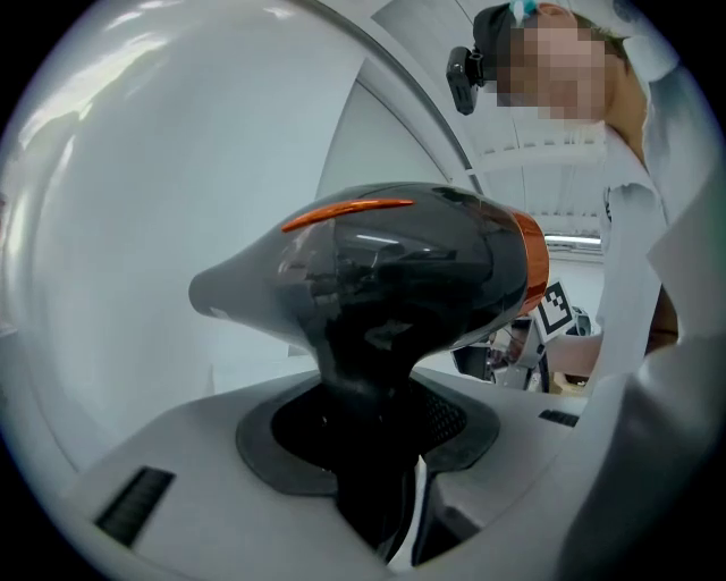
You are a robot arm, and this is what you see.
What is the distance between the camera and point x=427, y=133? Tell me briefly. 130.7 centimetres or so.
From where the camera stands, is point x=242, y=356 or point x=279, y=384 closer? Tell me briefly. The nearer one is point x=279, y=384.
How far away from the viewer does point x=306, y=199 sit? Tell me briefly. About 55.5 centimetres.
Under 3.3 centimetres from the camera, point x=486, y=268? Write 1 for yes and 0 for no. 0
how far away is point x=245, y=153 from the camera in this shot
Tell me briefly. About 39.3 centimetres from the camera.
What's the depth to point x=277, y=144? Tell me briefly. The depth is 45.1 centimetres.
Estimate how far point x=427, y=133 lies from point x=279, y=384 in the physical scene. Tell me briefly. roughly 212.1 centimetres
